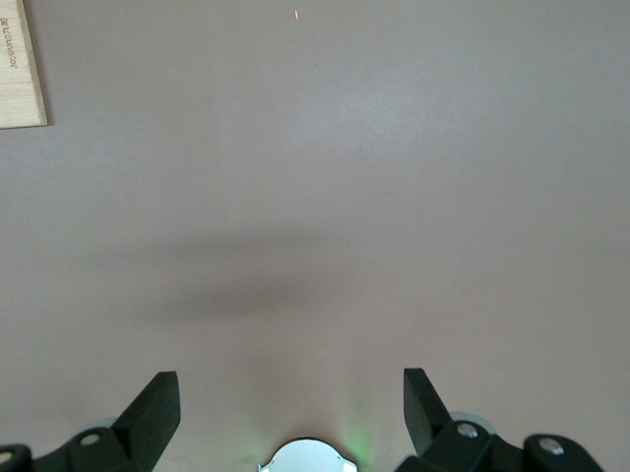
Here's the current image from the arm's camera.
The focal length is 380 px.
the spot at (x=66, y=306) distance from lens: 26.6 in
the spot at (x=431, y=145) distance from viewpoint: 24.0 in
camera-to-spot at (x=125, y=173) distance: 24.7 in
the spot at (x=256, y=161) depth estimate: 24.4 in
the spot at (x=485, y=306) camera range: 26.2 in
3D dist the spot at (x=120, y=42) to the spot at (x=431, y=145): 20.2 in
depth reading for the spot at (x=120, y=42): 23.0 in
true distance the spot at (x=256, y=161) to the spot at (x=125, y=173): 8.6 in
